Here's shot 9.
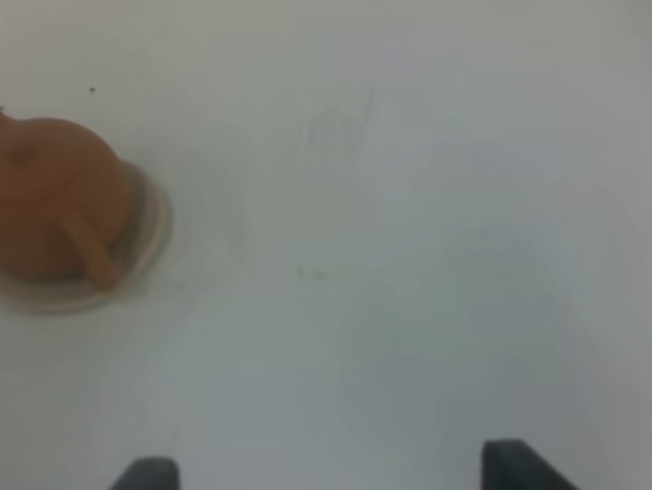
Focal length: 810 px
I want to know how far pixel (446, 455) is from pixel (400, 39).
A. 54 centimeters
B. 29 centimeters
B
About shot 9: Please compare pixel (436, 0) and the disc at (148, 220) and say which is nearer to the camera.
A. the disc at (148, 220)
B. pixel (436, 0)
A
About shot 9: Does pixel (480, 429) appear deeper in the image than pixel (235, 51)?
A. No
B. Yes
A
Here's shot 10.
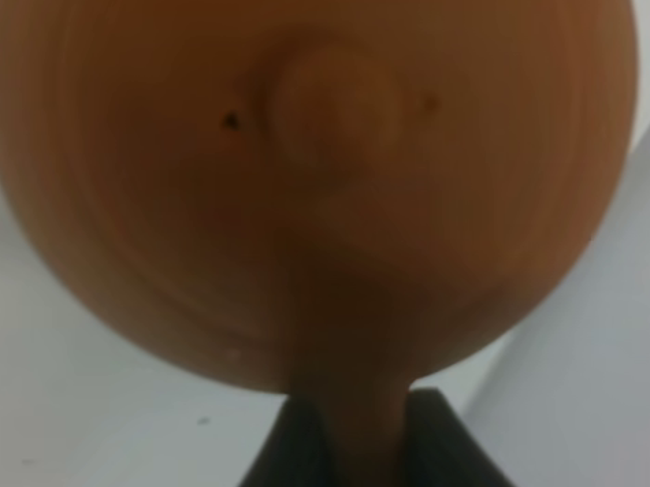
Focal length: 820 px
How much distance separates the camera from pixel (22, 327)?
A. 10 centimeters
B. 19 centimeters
B
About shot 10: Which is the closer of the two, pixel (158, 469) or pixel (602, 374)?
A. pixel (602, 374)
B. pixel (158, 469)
B
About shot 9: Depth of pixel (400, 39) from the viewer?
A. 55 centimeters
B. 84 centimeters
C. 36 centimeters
A
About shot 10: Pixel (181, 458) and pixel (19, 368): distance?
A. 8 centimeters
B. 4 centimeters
A
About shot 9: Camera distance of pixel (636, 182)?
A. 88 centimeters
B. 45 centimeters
B
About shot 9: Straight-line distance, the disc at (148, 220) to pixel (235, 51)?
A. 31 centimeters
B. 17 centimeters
B
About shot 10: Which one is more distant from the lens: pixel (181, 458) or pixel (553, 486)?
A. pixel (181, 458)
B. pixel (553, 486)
B
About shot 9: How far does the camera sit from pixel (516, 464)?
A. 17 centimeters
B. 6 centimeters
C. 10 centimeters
C
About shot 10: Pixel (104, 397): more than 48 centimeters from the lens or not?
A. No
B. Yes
A
